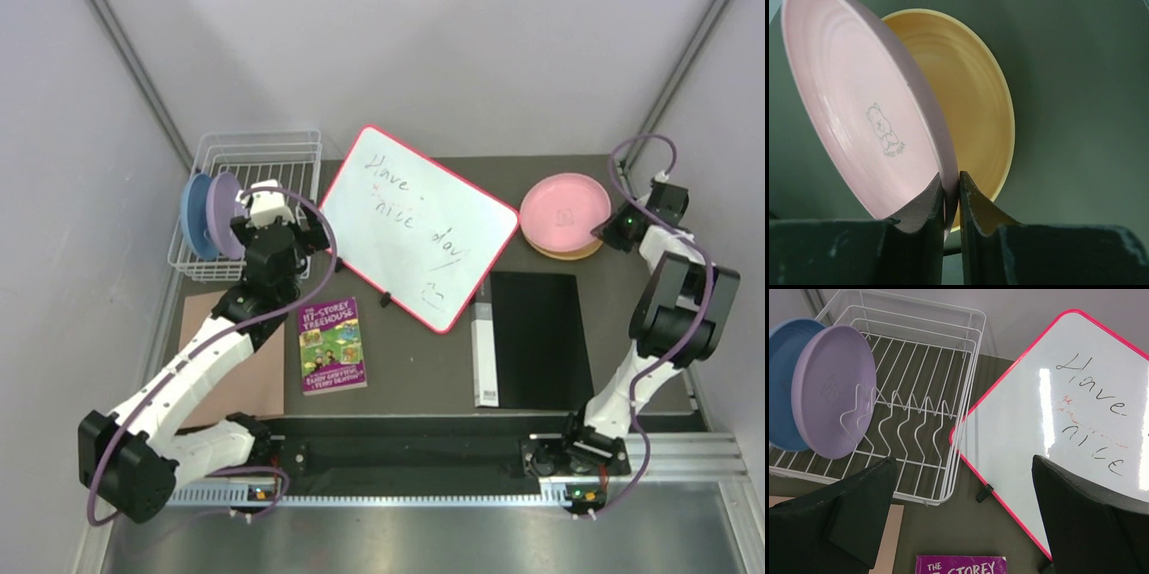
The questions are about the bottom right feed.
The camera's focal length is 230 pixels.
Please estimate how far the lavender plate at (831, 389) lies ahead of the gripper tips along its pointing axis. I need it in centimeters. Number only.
18.2

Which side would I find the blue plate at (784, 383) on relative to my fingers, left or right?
left

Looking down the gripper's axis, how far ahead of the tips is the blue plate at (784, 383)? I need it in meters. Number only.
0.182

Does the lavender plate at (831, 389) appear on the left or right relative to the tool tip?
left

